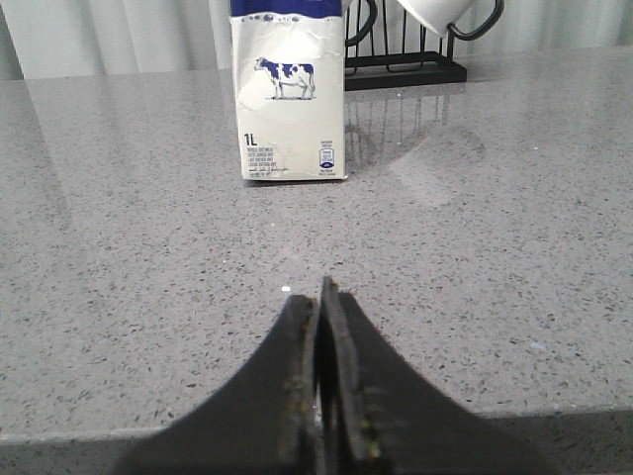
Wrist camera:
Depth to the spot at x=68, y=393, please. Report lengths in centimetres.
About 19.0 cm
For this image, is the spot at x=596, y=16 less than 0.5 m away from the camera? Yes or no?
No
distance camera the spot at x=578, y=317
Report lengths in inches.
About 8.4 in
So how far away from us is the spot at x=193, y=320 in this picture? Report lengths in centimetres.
About 22.5 cm
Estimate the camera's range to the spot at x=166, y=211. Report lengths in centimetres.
About 32.4 cm
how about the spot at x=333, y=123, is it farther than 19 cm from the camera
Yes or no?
Yes
